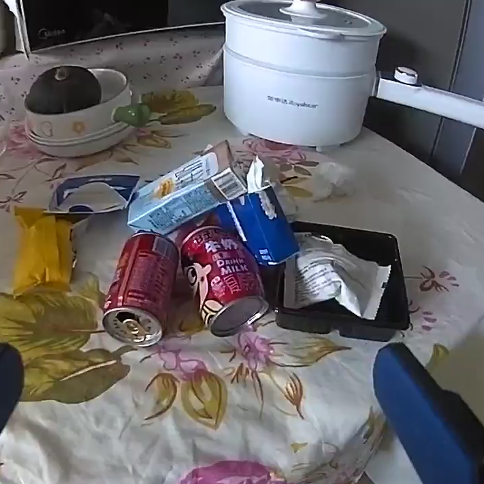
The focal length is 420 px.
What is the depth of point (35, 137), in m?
0.532
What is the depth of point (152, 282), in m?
0.323
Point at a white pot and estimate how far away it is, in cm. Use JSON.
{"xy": [300, 79], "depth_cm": 49.0}
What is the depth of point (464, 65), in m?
0.527
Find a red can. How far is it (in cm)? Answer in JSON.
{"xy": [137, 300], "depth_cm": 30.7}
